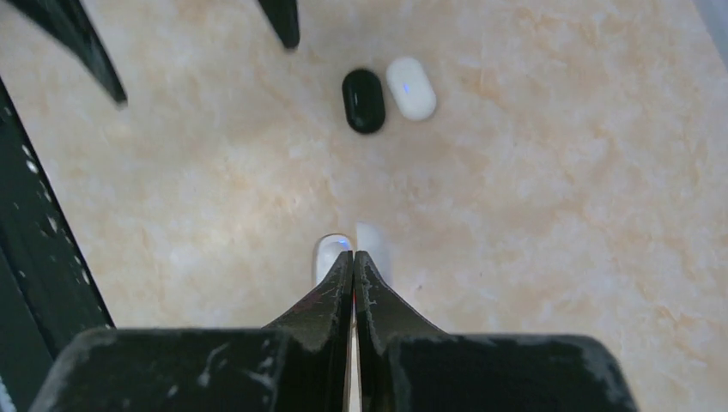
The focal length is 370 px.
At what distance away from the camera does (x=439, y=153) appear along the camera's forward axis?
1.277 feet

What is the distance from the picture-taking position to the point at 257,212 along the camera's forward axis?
38.5cm

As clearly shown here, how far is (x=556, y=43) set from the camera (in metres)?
0.393

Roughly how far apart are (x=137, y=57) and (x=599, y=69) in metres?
0.491

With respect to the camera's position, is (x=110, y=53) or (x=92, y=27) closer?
(x=92, y=27)

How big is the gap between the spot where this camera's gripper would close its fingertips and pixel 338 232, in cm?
23.8

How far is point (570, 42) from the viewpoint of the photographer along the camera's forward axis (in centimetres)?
39.4

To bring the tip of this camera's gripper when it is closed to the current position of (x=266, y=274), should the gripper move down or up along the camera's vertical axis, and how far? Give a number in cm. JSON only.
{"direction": "down", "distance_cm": 4.7}

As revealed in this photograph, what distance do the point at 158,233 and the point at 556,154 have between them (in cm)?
42.6

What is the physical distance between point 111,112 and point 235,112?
131 mm

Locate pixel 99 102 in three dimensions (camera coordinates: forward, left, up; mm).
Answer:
(385, 278, 111)

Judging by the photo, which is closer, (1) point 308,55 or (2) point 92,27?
(2) point 92,27

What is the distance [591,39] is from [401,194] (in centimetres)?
26.5

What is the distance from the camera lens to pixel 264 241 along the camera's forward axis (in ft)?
1.262

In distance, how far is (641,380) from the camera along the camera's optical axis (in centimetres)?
38.8

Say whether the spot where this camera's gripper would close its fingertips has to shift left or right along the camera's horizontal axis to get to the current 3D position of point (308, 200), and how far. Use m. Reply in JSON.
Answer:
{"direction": "left", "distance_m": 0.054}

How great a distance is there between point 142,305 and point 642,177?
545 millimetres

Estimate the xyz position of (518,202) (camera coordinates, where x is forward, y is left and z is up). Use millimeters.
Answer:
(390, -163, 7)

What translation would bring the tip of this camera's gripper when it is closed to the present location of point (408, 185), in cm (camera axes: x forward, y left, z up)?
(23.9, -5.0, 4.4)

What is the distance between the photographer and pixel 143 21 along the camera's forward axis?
1.270ft

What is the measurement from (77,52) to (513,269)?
385mm

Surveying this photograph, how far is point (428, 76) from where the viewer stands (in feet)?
1.281

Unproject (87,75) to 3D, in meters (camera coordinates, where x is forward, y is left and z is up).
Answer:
(0.385, 0.291, 0.139)

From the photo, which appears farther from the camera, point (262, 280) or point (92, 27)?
point (262, 280)

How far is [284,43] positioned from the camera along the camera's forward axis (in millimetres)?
209
